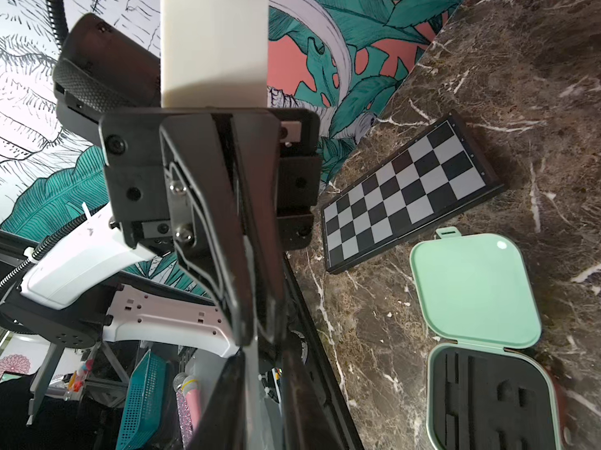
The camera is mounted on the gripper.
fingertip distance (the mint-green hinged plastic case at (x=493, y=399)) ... 32cm
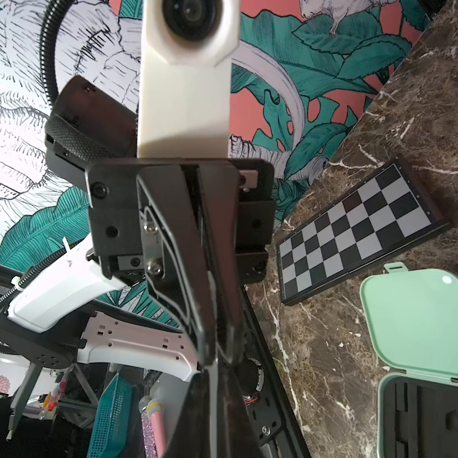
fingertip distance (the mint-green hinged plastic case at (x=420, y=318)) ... 31cm
